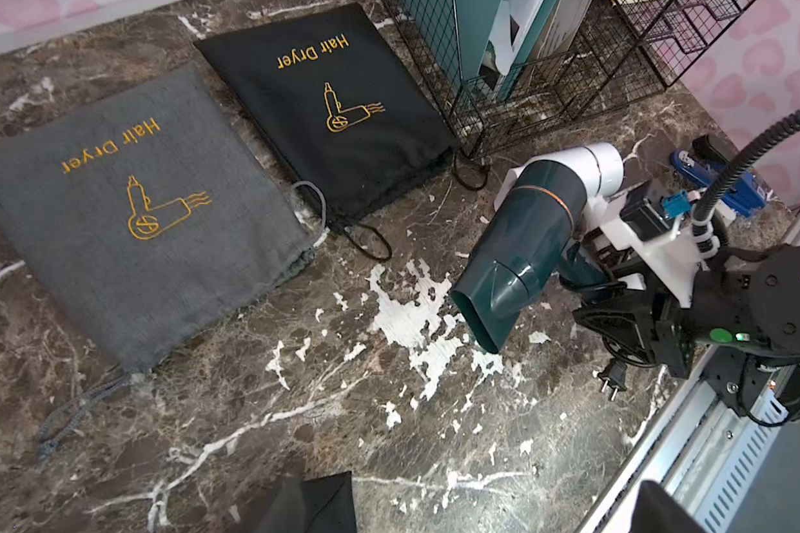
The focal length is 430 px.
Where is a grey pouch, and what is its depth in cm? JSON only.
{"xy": [136, 203], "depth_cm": 40.8}
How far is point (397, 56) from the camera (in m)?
0.571
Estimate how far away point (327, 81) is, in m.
0.511
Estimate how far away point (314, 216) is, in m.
0.464
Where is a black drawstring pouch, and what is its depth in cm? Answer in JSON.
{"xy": [346, 120], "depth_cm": 50.7}
